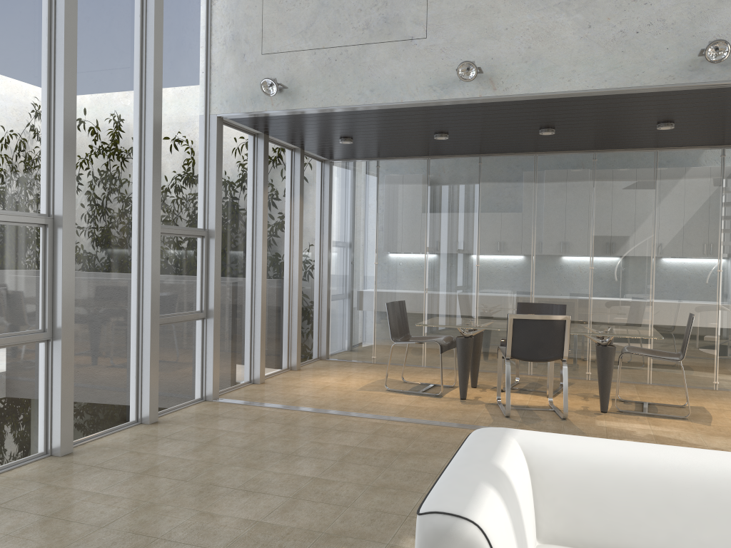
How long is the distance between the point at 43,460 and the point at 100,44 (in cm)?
296

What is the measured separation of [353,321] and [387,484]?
4627mm

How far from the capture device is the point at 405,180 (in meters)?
8.18

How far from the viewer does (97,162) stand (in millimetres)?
4658

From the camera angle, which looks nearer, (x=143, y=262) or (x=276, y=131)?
(x=143, y=262)

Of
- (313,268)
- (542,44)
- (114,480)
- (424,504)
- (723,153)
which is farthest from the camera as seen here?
(313,268)

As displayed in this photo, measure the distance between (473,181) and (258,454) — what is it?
4708 mm

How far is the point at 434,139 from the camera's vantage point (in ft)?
22.7

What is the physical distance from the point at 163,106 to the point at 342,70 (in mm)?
1558

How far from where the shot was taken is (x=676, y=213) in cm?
714

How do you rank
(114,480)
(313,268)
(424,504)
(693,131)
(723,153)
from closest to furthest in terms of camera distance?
(424,504)
(114,480)
(693,131)
(723,153)
(313,268)

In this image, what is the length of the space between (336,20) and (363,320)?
4.03m

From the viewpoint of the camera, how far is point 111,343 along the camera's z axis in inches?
191

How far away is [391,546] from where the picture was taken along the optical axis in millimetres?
3020

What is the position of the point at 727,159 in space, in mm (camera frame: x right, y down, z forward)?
(3968, -1255, 6933)

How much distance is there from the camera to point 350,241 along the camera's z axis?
332 inches

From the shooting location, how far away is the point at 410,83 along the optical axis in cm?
530

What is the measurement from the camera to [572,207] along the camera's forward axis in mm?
7492

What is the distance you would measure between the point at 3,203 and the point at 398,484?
299 centimetres

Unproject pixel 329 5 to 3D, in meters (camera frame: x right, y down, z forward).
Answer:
(-0.31, -2.35, 5.53)

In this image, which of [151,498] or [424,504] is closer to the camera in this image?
[424,504]

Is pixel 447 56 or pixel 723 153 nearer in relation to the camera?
pixel 447 56

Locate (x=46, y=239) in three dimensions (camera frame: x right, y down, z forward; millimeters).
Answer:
(-2123, -231, 4217)
